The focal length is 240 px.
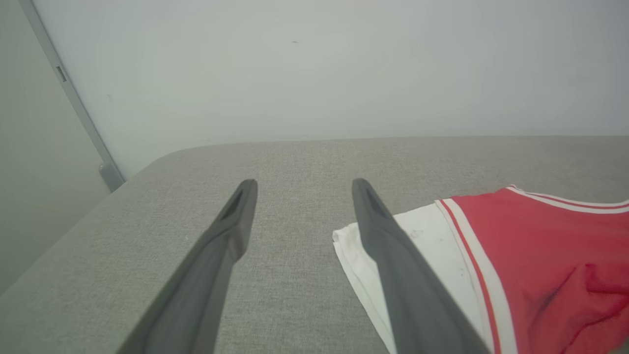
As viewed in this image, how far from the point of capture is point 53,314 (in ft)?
0.65

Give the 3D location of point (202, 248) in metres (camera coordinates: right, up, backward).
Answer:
(-0.032, -0.023, -0.070)

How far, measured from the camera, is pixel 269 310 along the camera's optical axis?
18.7cm

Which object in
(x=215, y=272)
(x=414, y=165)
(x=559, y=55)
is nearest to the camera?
(x=215, y=272)

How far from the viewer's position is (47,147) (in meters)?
0.56

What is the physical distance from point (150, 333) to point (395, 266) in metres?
0.06

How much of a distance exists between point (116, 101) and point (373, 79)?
676 mm

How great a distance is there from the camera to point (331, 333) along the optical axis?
0.17m

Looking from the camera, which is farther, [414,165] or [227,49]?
[227,49]

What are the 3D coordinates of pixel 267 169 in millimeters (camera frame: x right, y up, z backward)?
(-69, 0, -366)

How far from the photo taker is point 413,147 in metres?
0.40

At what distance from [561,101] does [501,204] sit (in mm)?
520

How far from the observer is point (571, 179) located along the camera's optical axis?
0.29m

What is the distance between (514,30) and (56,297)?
822 mm

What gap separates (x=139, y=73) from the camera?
58.6 centimetres

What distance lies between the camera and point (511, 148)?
371 millimetres

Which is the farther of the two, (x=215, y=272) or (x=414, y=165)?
(x=414, y=165)
